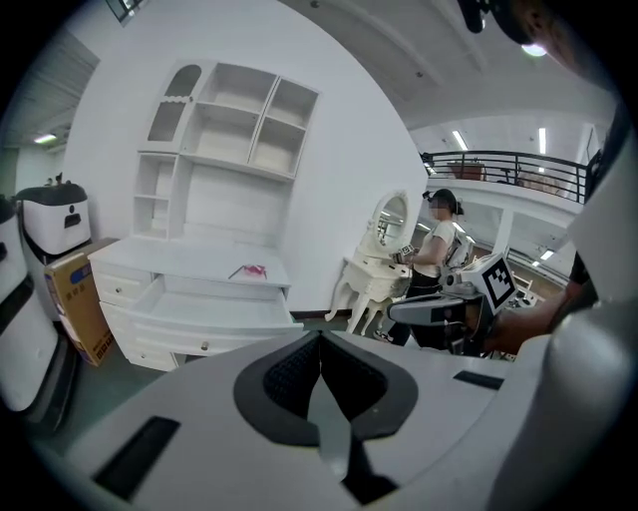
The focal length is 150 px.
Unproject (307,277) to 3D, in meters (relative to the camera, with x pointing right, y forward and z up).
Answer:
(-0.101, 1.421, -0.202)

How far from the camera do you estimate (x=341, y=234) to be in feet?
4.610

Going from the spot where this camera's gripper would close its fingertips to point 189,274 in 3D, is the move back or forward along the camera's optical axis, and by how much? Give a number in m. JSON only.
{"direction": "forward", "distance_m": 0.373}

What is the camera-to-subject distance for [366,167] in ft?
4.162

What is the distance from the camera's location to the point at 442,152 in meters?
2.872

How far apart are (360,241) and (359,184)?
22.24 inches

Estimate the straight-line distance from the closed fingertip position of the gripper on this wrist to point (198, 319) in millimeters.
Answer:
592

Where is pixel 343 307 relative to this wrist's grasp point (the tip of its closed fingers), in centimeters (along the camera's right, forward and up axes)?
(29.6, 163.3, -56.1)

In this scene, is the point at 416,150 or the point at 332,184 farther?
the point at 416,150

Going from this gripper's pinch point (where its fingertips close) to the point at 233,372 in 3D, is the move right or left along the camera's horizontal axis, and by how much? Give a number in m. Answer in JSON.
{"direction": "left", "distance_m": 0.043}

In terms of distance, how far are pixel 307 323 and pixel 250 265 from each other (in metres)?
1.132

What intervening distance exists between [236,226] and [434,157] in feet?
16.925

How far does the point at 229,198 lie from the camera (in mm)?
942

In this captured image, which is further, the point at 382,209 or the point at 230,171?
the point at 382,209

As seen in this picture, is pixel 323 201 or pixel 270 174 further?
pixel 323 201

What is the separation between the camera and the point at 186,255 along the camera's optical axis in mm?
613

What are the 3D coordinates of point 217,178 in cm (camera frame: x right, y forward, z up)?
(-69.5, 86.4, 54.6)

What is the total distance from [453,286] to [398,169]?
1731 mm

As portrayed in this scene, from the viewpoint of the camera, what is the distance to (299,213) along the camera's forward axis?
3.870 feet

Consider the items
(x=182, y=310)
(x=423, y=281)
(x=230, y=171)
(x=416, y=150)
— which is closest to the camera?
(x=182, y=310)

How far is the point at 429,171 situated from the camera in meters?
3.441

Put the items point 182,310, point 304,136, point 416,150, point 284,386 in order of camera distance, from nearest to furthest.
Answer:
1. point 284,386
2. point 182,310
3. point 304,136
4. point 416,150

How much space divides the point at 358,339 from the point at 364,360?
0.084ft

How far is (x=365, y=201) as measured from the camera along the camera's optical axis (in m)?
1.391

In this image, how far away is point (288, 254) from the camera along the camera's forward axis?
1.260 m

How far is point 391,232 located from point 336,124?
4.204 ft

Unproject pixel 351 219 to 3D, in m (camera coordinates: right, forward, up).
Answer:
(0.318, 1.397, 0.361)
